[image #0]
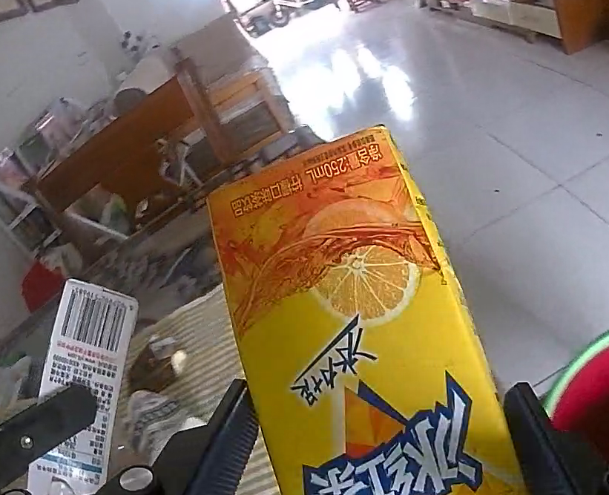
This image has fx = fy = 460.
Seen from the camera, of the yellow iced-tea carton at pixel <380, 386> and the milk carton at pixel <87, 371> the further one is the milk carton.
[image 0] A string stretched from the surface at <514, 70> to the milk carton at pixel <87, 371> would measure 8.1 ft.
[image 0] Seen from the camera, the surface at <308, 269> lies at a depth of 0.4 ft.
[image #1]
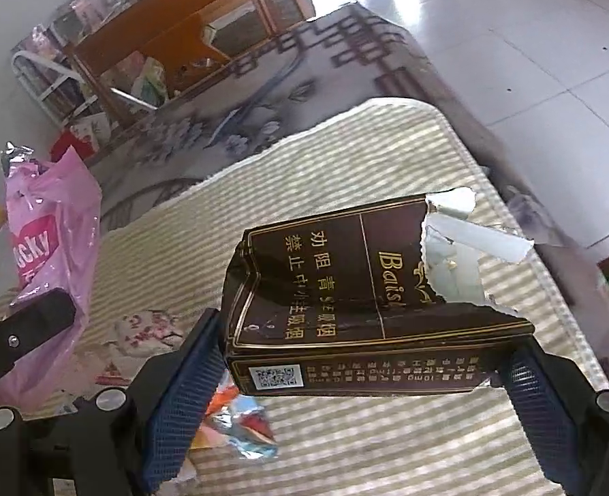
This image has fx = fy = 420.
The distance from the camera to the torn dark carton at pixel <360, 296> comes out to 0.3 ft.
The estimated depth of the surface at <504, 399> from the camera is 0.7 ft.
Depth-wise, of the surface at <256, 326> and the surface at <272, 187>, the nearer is the surface at <256, 326>.
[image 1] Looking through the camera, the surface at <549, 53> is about 4.5 ft away.
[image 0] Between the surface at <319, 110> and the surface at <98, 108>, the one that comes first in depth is the surface at <98, 108>.
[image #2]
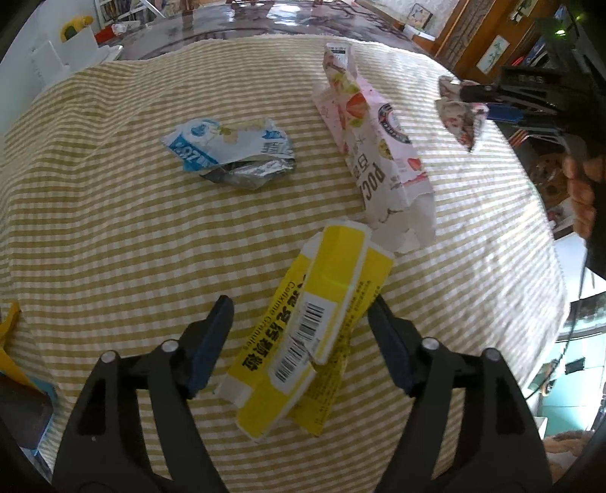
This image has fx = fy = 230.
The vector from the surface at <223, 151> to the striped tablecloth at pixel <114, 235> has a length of 0.3 ft.
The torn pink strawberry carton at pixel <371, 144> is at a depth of 0.4 ft.
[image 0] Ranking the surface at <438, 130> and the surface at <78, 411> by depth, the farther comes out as the surface at <438, 130>.
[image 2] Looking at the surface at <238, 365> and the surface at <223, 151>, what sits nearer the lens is the surface at <238, 365>.
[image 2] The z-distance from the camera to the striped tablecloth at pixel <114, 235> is 0.4 ft.
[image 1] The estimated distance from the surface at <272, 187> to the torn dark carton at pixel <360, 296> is 1.1 ft.
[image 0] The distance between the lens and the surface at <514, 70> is 7.0 ft.
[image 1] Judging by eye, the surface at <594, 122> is 3.7 ft from the camera.
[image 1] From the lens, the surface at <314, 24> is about 2.1 ft away.
